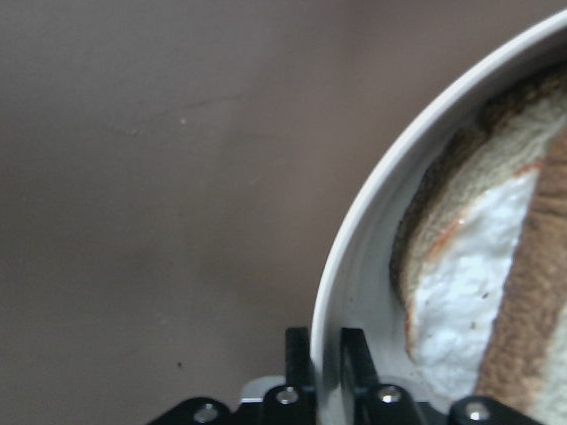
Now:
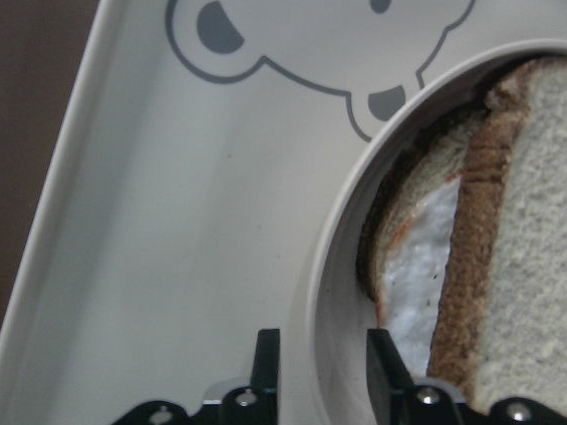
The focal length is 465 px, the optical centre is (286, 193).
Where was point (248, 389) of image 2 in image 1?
on the gripper
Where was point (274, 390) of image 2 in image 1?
on the gripper
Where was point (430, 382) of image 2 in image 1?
on the gripper
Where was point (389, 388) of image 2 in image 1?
on the gripper
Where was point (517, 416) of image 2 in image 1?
on the gripper
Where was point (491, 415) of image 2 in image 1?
on the gripper
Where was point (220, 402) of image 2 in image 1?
on the gripper
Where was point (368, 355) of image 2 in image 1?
on the gripper
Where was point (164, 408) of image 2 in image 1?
on the gripper
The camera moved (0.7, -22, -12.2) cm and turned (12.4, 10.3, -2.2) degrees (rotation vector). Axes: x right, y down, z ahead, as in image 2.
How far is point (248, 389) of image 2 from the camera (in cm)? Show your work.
Match in image 1: it moves with the camera, so can't triangulate
Estimated depth ≈ 11.6 cm
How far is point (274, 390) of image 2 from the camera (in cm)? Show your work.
Match in image 1: it moves with the camera, so can't triangulate
Estimated depth ≈ 12.1 cm
